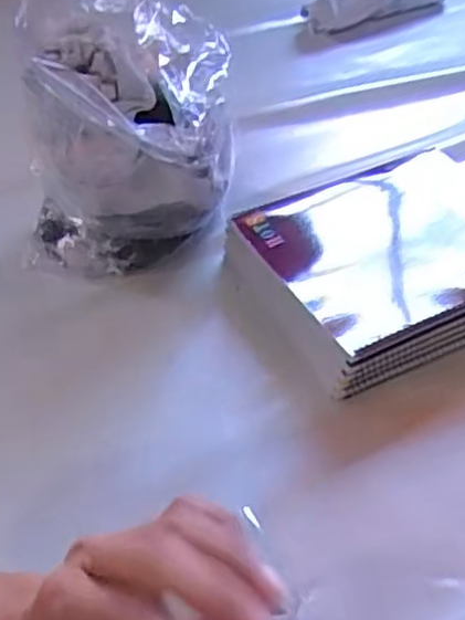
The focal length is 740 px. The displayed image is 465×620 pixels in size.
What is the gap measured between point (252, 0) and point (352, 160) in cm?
49.0

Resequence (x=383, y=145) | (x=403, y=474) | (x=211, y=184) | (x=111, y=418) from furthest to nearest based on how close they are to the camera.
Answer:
(x=383, y=145) → (x=111, y=418) → (x=211, y=184) → (x=403, y=474)

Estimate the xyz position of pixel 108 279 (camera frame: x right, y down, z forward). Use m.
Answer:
(-0.121, -0.030, 0.722)

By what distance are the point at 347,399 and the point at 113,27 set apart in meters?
0.376

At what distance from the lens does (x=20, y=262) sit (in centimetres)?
75.3

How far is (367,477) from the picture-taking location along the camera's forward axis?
22.60 inches

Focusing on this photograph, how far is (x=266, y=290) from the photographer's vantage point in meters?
0.674

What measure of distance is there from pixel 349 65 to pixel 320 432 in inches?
23.83

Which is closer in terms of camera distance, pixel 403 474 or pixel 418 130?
pixel 403 474

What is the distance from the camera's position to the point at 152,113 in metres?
0.642

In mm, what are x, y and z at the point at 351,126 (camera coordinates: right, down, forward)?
(144, -222, 892)

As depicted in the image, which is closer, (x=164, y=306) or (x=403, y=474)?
(x=403, y=474)

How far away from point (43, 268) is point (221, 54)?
0.895 feet

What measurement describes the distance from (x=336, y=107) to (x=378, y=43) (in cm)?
21.6

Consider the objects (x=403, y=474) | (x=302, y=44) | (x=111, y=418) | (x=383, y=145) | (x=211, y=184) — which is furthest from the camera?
(x=302, y=44)

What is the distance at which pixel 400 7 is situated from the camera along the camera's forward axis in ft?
3.512

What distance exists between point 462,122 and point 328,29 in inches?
10.76

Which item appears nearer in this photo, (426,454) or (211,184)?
(426,454)

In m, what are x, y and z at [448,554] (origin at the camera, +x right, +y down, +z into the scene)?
(0.151, 0.171, 0.523)

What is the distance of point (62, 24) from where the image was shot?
616mm

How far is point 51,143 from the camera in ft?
2.004

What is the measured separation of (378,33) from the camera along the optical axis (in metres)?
1.074

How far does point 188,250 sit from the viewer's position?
2.318ft
